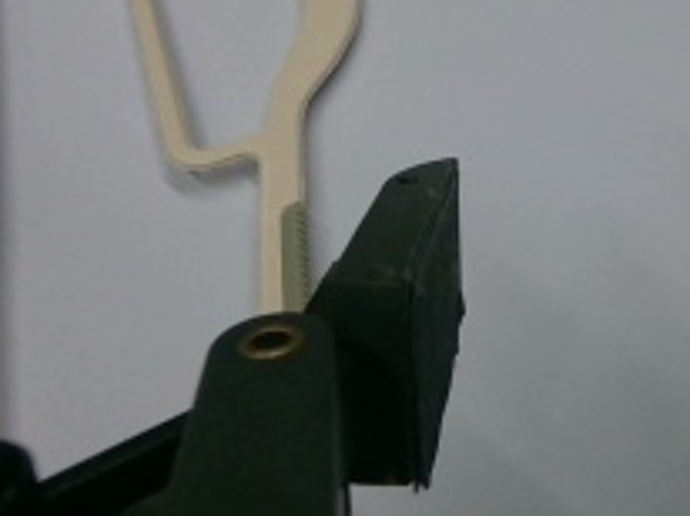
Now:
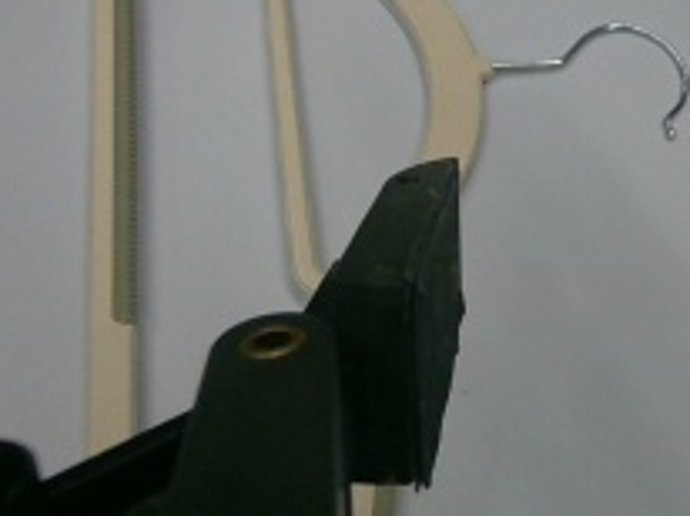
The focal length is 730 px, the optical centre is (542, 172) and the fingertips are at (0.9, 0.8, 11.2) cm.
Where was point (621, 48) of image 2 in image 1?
out of view
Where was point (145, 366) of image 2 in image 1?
out of view
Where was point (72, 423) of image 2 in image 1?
out of view
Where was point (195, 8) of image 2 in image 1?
out of view
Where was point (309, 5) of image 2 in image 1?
out of view
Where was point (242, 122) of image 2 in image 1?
[104, 55]
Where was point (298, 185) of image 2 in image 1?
[168, 91]
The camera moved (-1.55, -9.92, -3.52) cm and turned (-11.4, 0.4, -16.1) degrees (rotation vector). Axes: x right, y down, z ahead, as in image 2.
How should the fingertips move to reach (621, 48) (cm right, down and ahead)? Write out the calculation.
Same point in image 1: out of view, so can't triangulate
Depth by eye ≈ 28.2 cm
Right of the camera = (x − centre x) × depth / focal length = (621 − 542) × 28.2 / 730 = 3.1 cm
Down from the camera = (y − centre y) × depth / focal length = (48 − 172) × 28.2 / 730 = -4.8 cm
From the fingertips = (right, down, depth) − fingertips = (3.1, -4.8, 28.2) − (0.9, 0.8, 11.2) = (2.2, -5.6, 17.0) cm
Between the fingers? no
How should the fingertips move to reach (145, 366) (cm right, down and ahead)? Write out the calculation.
Same point in image 1: out of view, so can't triangulate
Depth by eye ≈ 20.6 cm
Right of the camera = (x − centre x) × depth / focal length = (145 − 542) × 20.6 / 730 = -11.2 cm
Down from the camera = (y − centre y) × depth / focal length = (366 − 172) × 20.6 / 730 = 5.5 cm
From the fingertips = (right, down, depth) − fingertips = (-11.2, 5.5, 20.6) − (0.9, 0.8, 11.2) = (-12.1, 4.7, 9.4) cm
Between the fingers? no
